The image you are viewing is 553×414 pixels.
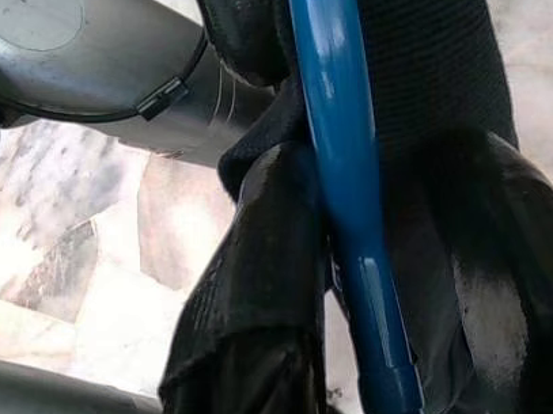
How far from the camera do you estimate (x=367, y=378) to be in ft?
0.284

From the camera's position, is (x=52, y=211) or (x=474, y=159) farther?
(x=52, y=211)

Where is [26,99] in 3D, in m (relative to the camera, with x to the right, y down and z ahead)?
(-0.123, -0.053, 0.289)

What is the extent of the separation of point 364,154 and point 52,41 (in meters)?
0.240

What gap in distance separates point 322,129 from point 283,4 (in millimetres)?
19

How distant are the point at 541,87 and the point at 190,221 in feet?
2.008

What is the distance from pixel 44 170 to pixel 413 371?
3.580ft

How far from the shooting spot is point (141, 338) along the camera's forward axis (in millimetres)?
934

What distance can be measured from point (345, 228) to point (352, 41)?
27mm

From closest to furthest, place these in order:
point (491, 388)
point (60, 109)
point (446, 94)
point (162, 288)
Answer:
point (491, 388) → point (446, 94) → point (60, 109) → point (162, 288)

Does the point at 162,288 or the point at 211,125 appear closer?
the point at 211,125

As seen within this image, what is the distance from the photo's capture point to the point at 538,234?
0.062 metres

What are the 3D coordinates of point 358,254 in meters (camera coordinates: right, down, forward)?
(0.013, 0.007, 0.084)

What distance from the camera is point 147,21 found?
11.64 inches

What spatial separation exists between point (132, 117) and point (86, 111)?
0.074 ft

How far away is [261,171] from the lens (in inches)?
3.22

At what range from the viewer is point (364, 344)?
3.41 inches

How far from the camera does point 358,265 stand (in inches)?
3.31

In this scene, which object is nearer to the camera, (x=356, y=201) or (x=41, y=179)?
(x=356, y=201)

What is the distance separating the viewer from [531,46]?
839 millimetres

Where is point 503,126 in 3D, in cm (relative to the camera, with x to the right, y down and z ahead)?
(4.4, -1.6, 10.3)

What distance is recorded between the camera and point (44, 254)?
40.32 inches

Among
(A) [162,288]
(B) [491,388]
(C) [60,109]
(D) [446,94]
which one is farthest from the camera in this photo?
(A) [162,288]
